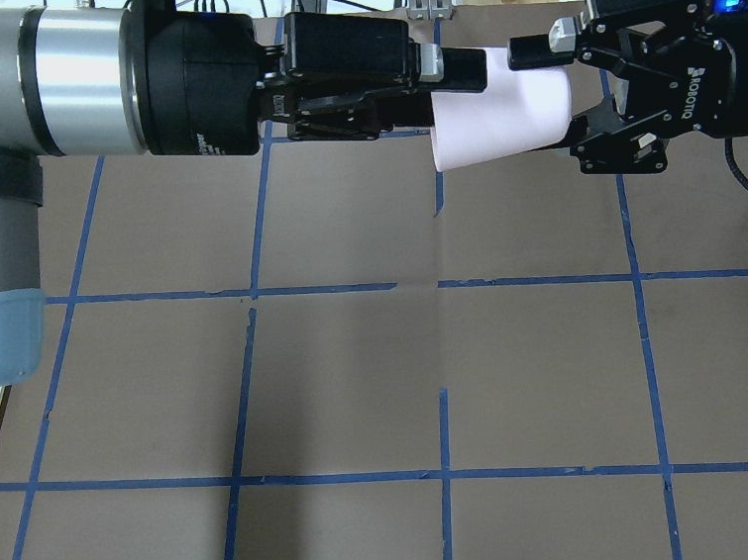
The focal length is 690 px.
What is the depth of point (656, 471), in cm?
77.4
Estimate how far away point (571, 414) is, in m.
0.804
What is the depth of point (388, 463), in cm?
79.7
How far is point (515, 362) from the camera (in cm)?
83.5
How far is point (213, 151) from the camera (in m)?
0.376
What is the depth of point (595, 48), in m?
0.396
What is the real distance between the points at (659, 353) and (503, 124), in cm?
50.7
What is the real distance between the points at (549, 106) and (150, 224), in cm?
69.8
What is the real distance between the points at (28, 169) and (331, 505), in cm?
53.0
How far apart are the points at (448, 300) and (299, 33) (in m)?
0.573
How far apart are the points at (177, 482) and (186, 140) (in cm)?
55.3
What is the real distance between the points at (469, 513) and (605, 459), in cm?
16.7
